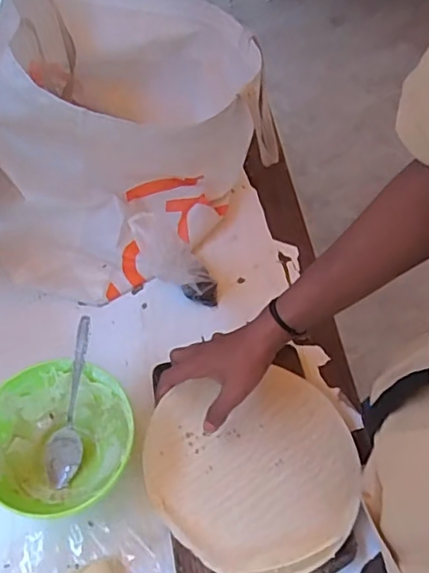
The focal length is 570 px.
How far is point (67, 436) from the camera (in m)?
0.577
